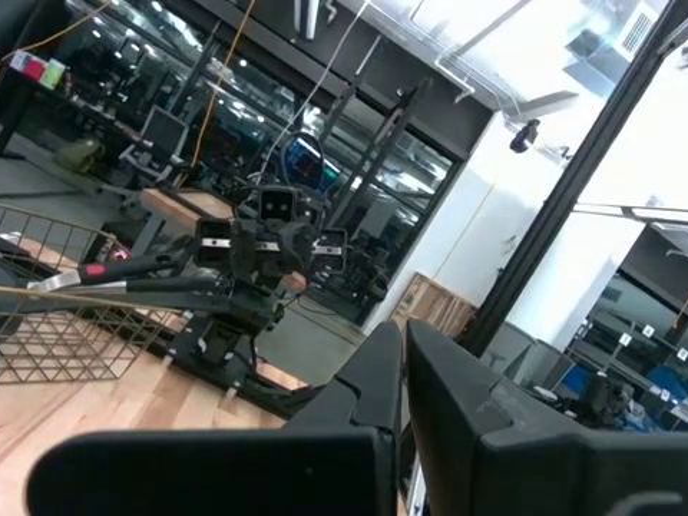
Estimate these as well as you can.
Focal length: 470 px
is the spot at (447, 146) nearer to camera compared to the spot at (16, 330)
Reply YES or NO.
NO
is the spot at (489, 101) nearer to camera compared to the spot at (123, 231)
Reply YES or NO.
NO
The spot at (29, 111) — depth in m?
It's 4.37 meters away.
